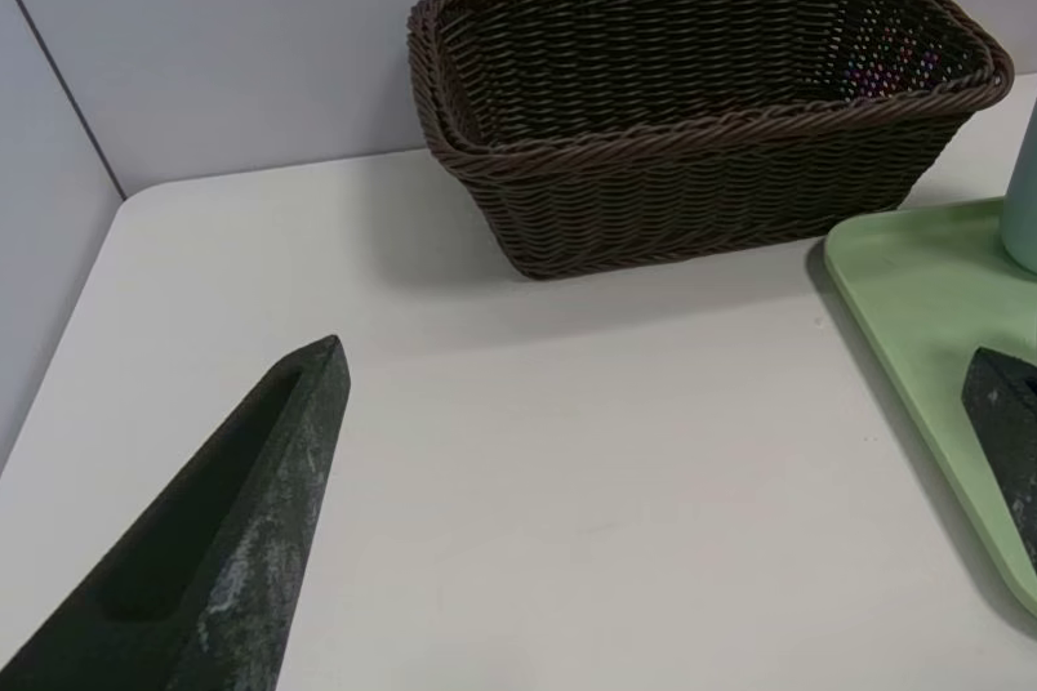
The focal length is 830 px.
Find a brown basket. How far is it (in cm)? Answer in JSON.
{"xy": [782, 123], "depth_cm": 38.2}
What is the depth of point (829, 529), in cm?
34.4
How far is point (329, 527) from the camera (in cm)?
36.1
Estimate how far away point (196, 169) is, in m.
0.568
